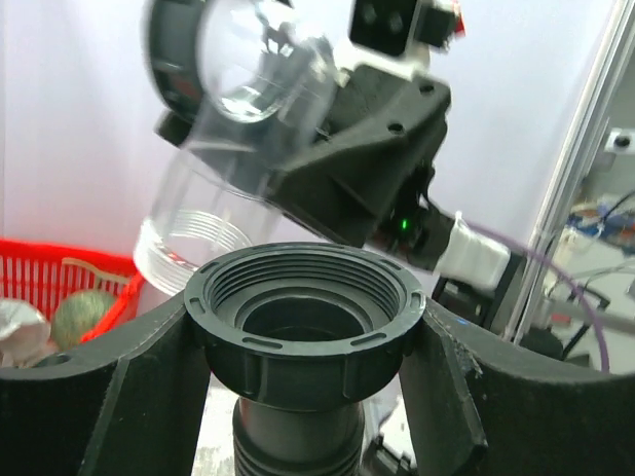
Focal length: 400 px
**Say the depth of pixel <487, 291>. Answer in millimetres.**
The camera is 523 mm from pixel <487, 291>.

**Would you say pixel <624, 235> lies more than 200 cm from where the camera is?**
yes

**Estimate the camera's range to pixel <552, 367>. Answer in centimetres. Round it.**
Close to 7 cm.

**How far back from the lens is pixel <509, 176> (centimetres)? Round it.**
Its depth is about 78 cm.

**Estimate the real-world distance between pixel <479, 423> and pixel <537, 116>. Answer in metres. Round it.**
Best guess: 0.82 m.

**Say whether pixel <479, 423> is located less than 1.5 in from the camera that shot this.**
no

